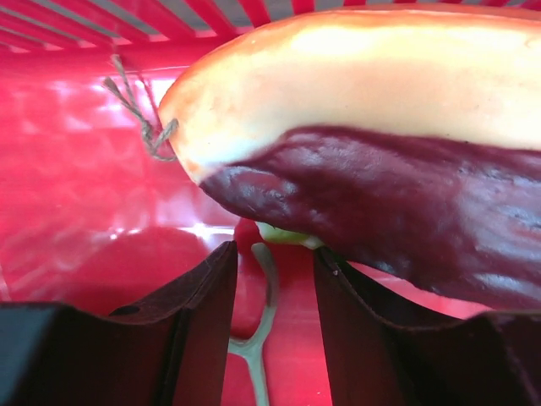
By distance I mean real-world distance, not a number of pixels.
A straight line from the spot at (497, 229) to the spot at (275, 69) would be 3.0 in long.
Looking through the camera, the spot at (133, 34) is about 5.1 in away.
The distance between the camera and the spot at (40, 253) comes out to 6.7 in.
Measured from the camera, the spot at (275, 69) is 3.6 in away.
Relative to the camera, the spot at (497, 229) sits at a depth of 3.6 in.
